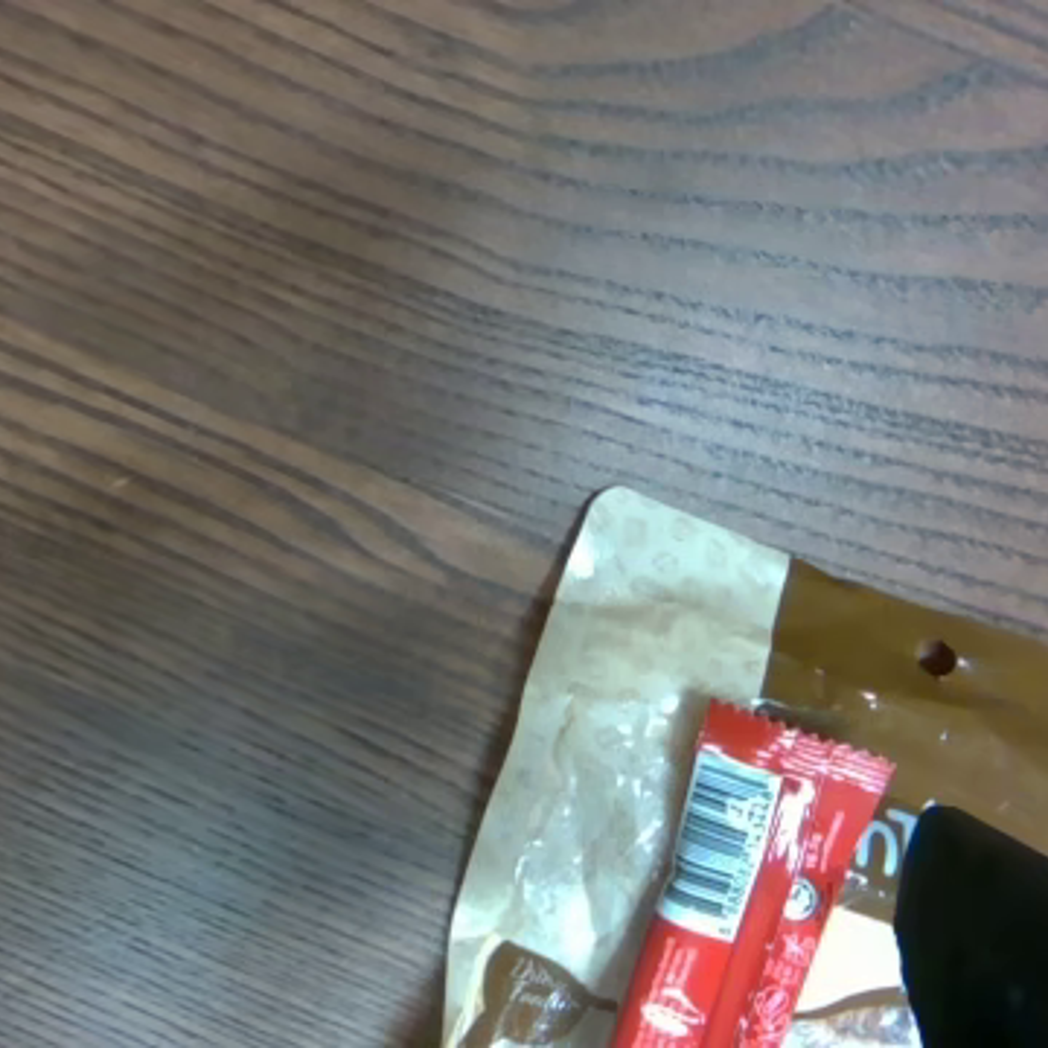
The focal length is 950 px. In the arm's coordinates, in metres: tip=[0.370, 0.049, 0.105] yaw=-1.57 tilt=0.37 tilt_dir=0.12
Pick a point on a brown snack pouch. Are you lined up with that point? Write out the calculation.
Brown snack pouch: pixel (1029, 740)
Going straight down, the gripper lands at: (408, 634)
Error right in the image ≈ 0.127 m
Error up in the image ≈ -0.017 m
Image right, in the arm's axes = (cos(yaw), sin(yaw)) = (cos(-1.57), sin(-1.57)) = (0.001, -1.000)
Image up, in the arm's axes = (-sin(yaw), cos(yaw)) = (1.000, 0.001)
Move = error right * image right + error up * image up = 0.127 * (0.001, -1.000) + (-0.017) * (1.000, 0.001) = (-0.017, -0.127) m
Target = tip + move = (0.370, 0.049) + (-0.017, -0.127) = (0.353, -0.078) m
Distance to move = sqrt((-0.017)^2 + (-0.127)^2) = 0.128 m
Lined up (within 0.02 m)? 0.128 >= 0.02, so no
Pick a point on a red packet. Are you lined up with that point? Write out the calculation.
Red packet: pixel (781, 784)
Going straight down, the gripper lands at: (408, 634)
Error right in the image ≈ 0.070 m
Error up in the image ≈ -0.020 m
Image right, in the arm's axes = (cos(yaw), sin(yaw)) = (cos(-1.57), sin(-1.57)) = (0.001, -1.000)
Image up, in the arm's axes = (-sin(yaw), cos(yaw)) = (1.000, 0.001)
Move = error right * image right + error up * image up = 0.070 * (0.001, -1.000) + (-0.020) * (1.000, 0.001) = (-0.020, -0.070) m
Target = tip + move = (0.370, 0.049) + (-0.020, -0.070) = (0.350, -0.021) m
Distance to move = sqrt((-0.020)^2 + (-0.070)^2) = 0.073 m
Lined up (within 0.02 m)? 0.073 >= 0.02, so no
